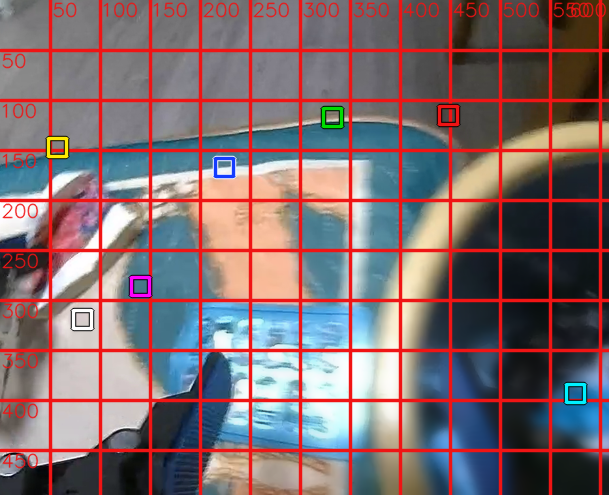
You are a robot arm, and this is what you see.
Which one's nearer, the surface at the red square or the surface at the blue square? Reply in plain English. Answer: In the comparison between the surface at the red square and the surface at the blue square, the closer to the camera is the surface at the blue square.
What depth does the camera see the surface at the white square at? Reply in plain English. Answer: From the look of it, the surface at the white square is 236 mm from the camera.
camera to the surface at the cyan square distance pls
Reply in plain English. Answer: The camera sees the surface at the cyan square at a depth of 254 mm.
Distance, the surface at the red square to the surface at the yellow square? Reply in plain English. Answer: Measured in 3D, the distance from the surface at the red square to the surface at the yellow square is 719 mm.
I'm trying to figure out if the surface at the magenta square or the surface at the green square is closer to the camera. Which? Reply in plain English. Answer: Of the two, the surface at the magenta square and the surface at the green square, the one nearest the camera is the surface at the magenta square.
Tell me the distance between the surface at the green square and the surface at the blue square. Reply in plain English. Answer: From the surface at the green square to the surface at the blue square it is 364 mm.
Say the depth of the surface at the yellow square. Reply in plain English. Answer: The surface at the yellow square lies at roughly 720 mm from the camera.
